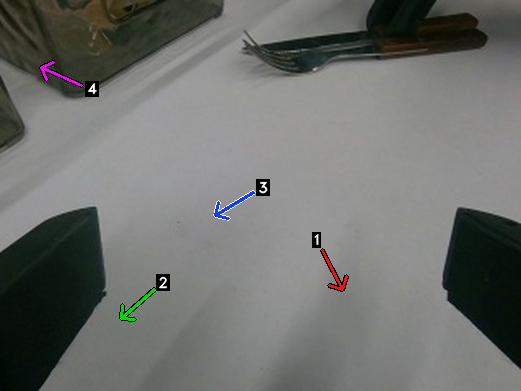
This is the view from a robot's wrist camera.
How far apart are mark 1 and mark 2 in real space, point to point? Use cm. 8.7 cm.
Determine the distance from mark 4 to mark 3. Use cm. 13.5 cm.
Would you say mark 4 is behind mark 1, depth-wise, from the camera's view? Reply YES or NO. YES.
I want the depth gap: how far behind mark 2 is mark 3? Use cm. 3.3 cm.
